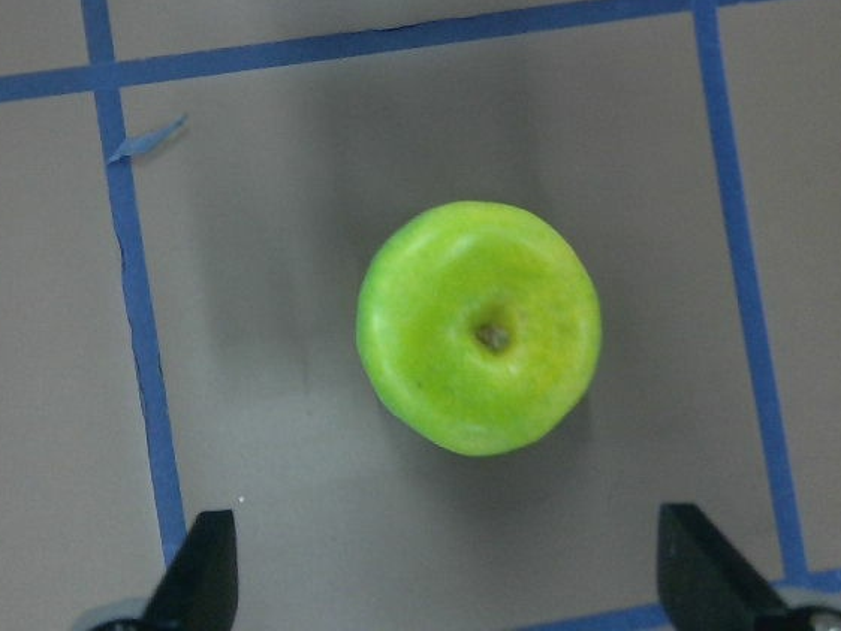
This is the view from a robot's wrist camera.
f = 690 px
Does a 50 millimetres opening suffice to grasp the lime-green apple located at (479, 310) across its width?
no
